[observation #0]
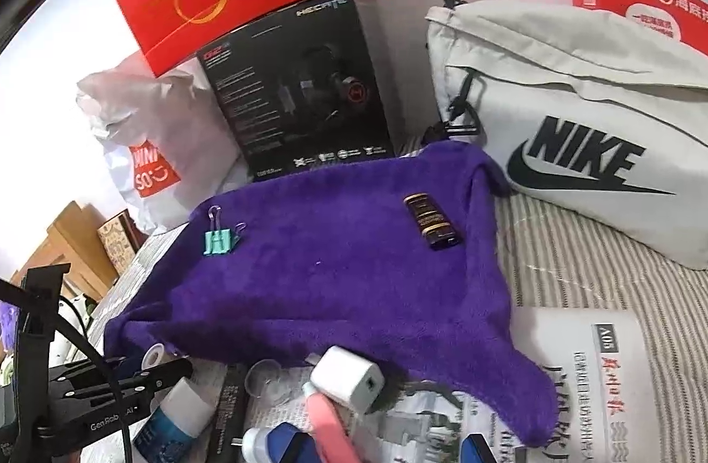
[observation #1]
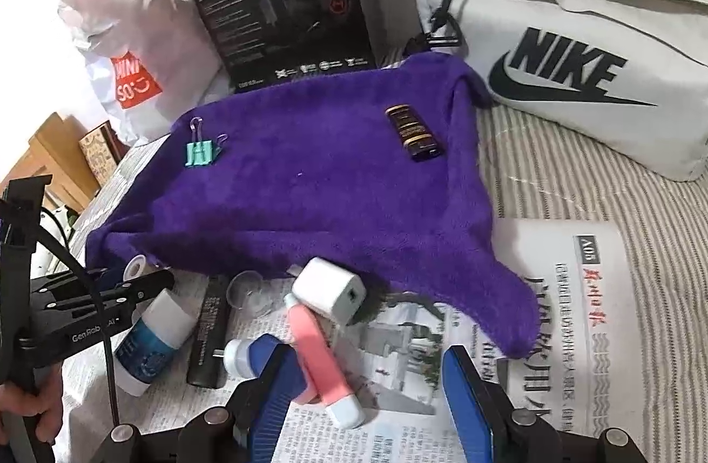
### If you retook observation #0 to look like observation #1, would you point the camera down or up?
down

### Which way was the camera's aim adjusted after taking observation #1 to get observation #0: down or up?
up

